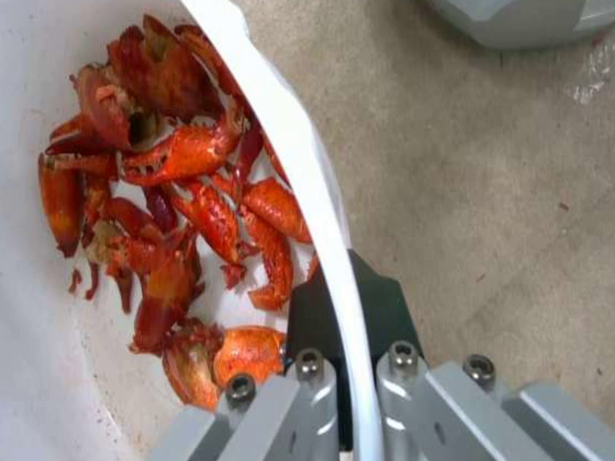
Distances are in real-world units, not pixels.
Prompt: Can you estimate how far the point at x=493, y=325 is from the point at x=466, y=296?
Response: about 0.062 meters

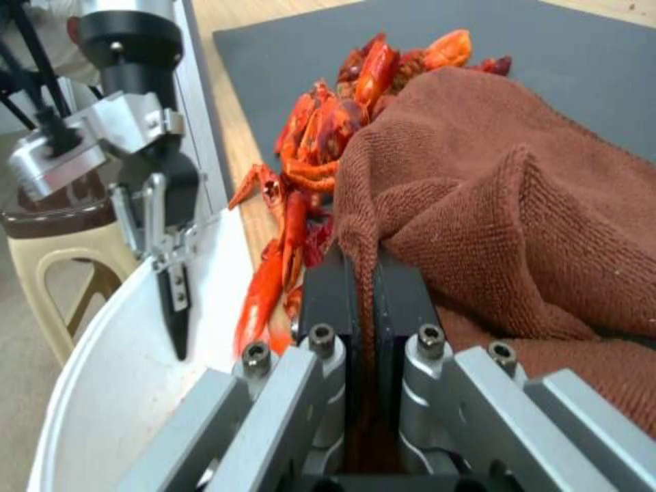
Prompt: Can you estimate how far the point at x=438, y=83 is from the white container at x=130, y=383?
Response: about 0.252 meters

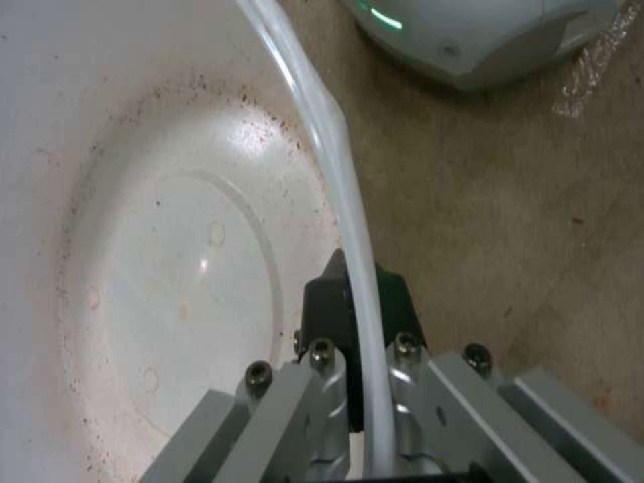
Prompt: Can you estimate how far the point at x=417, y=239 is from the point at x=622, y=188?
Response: about 0.353 meters

